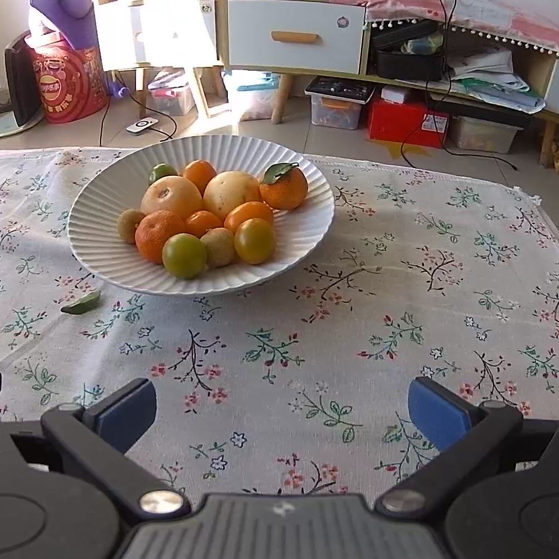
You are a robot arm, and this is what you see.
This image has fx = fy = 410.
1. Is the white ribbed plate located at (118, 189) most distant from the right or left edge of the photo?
right
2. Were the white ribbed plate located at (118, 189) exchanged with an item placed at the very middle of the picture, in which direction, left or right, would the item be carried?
left
